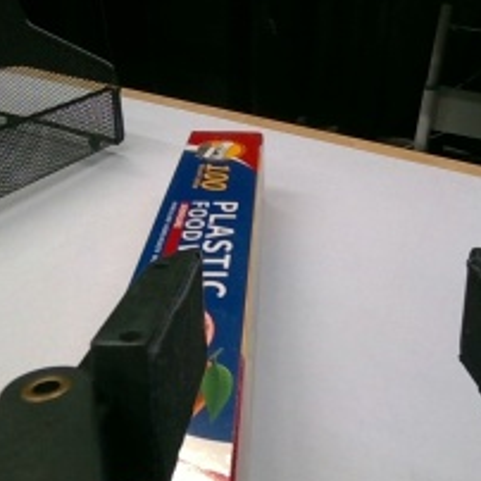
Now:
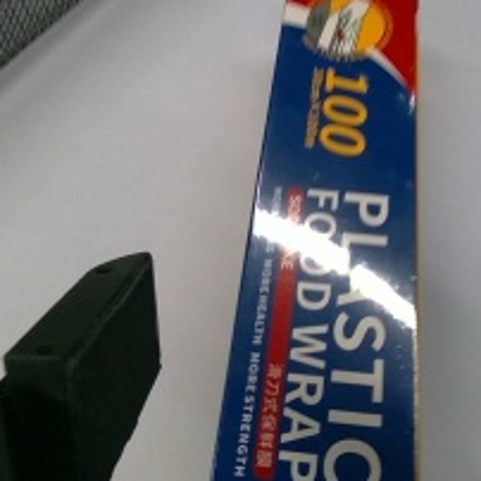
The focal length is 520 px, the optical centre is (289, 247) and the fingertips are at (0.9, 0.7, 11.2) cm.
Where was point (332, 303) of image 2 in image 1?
[202, 237]
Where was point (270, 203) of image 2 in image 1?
[169, 207]
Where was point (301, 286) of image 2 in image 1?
[185, 232]
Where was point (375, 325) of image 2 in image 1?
[226, 243]
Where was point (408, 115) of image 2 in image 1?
[252, 179]
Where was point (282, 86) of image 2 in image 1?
[180, 169]
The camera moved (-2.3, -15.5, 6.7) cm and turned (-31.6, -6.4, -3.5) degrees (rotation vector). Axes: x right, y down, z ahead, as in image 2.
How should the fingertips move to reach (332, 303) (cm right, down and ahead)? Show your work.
In image 1: (202, 237)
Lens distortion: small
Without the rotation = (202, 237) rotated by (31.6, 6.4, 3.5) degrees = (263, -89)
Shift in y = -89 - 303 = -392 px
Pixels from centre = -89 - 247 = -336 px
Depth = (focal length * move down - pixels from centre * move ahead) / shift = (520 * (-15.5) - (-336) * 6.7) / (-392) = (-8060 - (-2251.2)) / (-392) = -5808.8 / (-392) = 14.8 cm
Right of the camera = (x - centre x) * depth / focal length = (332 - 289) * 14.8 / 520 = 1.2 cm
Down from the camera = (y - centre y) * depth / focal length = (303 - 247) * 14.8 / 520 = 1.6 cm
Offset = (right, down, depth) - fingertips = (1.2, 1.6, 14.8) - (0.9, 0.7, 11.2) = (0.3, 0.9, 3.6) cm
Between the fingers? no
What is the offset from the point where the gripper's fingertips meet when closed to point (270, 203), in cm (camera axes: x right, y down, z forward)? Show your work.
In image 1: (169, 207)
Lens distortion: small
Without the rotation = (169, 207) rotated by (31.6, 6.4, 3.5) degrees = (223, -134)
Shift in y = -134 - 203 = -337 px
Pixels from centre = -134 - 247 = -381 px
Depth = (focal length * move down - pixels from centre * move ahead) / shift = (520 * (-15.5) - (-381) * 6.7) / (-337) = (-8060 - (-2552.7)) / (-337) = -5507.3 / (-337) = 16.3 cm
Right of the camera = (x - centre x) * depth / focal length = (270 - 289) * 16.3 / 520 = -0.6 cm
Down from the camera = (y - centre y) * depth / focal length = (203 - 247) * 16.3 / 520 = -1.4 cm
Offset = (right, down, depth) - fingertips = (-0.6, -1.4, 16.3) - (0.9, 0.7, 11.2) = (-1.5, -2.1, 5.1) cm
Between the fingers? no
